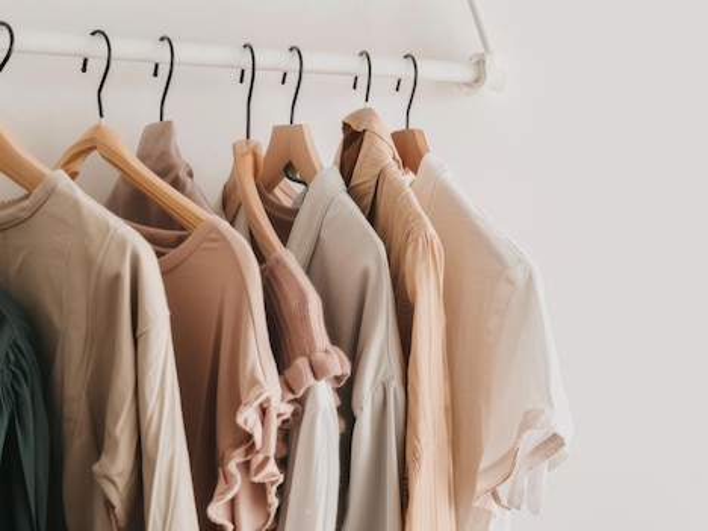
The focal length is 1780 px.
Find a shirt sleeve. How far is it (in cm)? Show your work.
Position in the image: (524, 403)
Edge pixels: (518, 509), (533, 267)
Size in the image = √((533 - 518)² + (509 - 267)²) = 242 px
Actual size ≈ 20.4 cm
Depth = focal length · actual size / size in the image = 1780 · 20.4 / 242 = 150.0 cm
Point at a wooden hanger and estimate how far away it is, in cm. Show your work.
Position in the image: (250, 180)
Edge pixels: (244, 44), (263, 259)
Size in the image = √((263 - 244)² + (259 - 44)²) = 216 px
Actual size ≈ 19.1 cm
Depth = focal length · actual size / size in the image = 1780 · 19.1 / 216 = 157.4 cm
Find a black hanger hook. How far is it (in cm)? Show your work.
Position in the image: (251, 80)
Edge pixels: (247, 138), (251, 44)
Size in the image = √((251 - 247)² + (138 - 44)²) = 94 px
Actual size ≈ 8.7 cm
Depth = focal length · actual size / size in the image = 1780 · 8.7 / 94 = 164.7 cm
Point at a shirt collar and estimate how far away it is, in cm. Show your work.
Position in the image: (365, 155)
Edge pixels: (363, 212), (366, 108)
Size in the image = √((366 - 363)² + (212 - 108)²) = 104 px
Actual size ≈ 9.5 cm
Depth = focal length · actual size / size in the image = 1780 · 9.5 / 104 = 162.6 cm
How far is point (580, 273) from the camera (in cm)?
196.7
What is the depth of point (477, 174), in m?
1.89
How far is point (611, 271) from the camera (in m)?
1.99
